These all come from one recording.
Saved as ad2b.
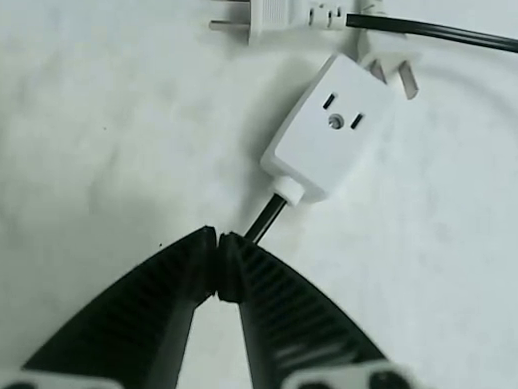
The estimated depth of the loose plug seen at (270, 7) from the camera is 17.7 centimetres.
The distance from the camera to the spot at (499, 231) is 19.2 centimetres.
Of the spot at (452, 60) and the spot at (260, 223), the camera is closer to the spot at (260, 223).
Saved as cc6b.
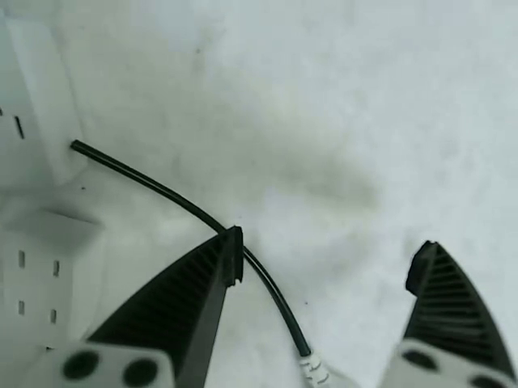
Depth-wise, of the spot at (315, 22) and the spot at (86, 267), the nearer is the spot at (315, 22).
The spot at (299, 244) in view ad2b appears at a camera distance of 17.3 centimetres.
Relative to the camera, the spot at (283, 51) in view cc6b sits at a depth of 13.8 centimetres.
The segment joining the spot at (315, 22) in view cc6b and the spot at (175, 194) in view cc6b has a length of 8.7 centimetres.
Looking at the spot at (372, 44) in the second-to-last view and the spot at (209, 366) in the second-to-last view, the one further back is the spot at (372, 44) in the second-to-last view.
